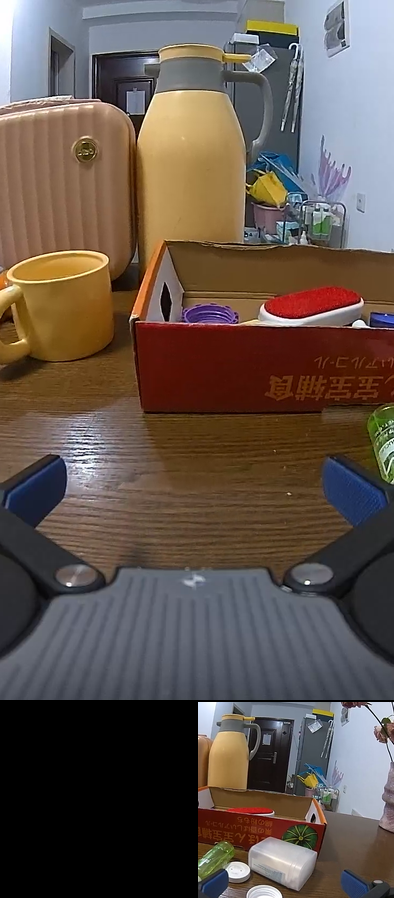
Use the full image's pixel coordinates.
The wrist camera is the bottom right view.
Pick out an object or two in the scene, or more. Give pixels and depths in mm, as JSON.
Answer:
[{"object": "red cardboard box", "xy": [238, 830], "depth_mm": 278}, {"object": "white round disc", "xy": [238, 871], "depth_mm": 215}, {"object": "green bottle", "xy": [213, 860], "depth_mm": 202}, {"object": "frosted plastic container", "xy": [282, 864], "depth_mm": 210}]

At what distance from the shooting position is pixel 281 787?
4.691 metres

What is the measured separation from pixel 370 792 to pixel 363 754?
413 mm

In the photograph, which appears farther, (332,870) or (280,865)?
(332,870)

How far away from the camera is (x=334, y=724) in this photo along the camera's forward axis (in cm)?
286.3

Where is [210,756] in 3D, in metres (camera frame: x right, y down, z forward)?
(-0.276, -0.153, 0.510)

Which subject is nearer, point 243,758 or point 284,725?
point 243,758

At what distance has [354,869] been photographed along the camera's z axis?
28.2cm

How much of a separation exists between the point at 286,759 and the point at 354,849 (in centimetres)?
437.3

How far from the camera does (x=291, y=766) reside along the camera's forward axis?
4.564 meters

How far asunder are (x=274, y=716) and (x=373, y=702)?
3.632 meters

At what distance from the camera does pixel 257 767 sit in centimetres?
460.8

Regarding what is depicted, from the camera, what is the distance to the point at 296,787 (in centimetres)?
318.2

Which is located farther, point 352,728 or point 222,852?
point 352,728

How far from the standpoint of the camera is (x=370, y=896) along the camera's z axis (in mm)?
68

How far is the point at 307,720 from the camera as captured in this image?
2.894 metres

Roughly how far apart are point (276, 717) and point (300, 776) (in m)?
2.405

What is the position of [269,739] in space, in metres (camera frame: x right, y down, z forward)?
(-0.685, -1.674, 4.483)
